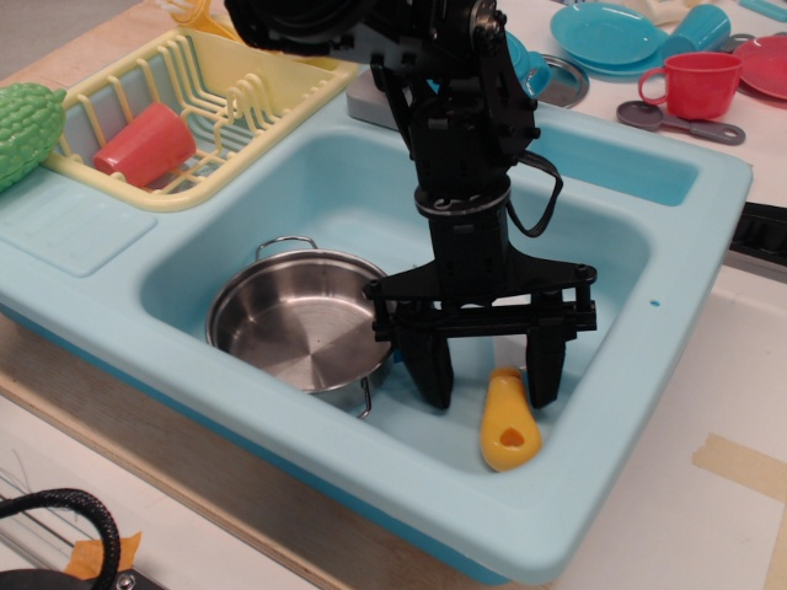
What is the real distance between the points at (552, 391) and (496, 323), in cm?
4.2
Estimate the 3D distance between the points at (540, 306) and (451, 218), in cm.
6.5
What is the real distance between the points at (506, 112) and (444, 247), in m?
0.06
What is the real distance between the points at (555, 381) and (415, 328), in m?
0.07
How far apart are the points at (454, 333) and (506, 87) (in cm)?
11.5
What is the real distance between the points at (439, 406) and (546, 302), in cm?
7.5
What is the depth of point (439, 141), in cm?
28.5
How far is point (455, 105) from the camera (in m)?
0.29
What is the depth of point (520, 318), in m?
0.33
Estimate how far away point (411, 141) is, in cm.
29.4
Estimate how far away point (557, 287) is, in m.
0.32
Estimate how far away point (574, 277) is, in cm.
31.7
